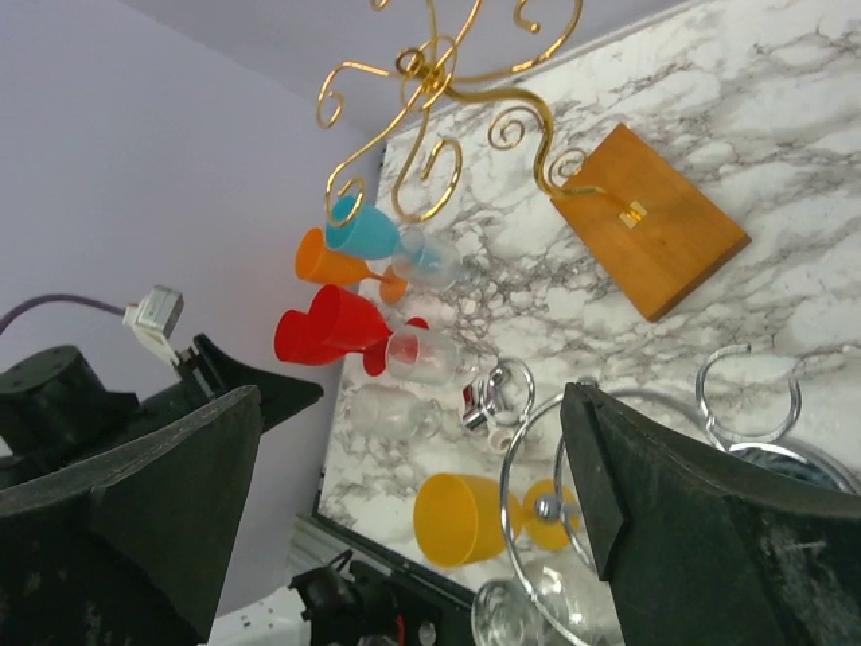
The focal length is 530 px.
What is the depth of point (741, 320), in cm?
48.5
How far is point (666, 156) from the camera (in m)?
0.580
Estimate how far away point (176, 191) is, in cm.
81.8
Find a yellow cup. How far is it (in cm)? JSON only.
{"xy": [455, 512], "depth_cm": 49.8}
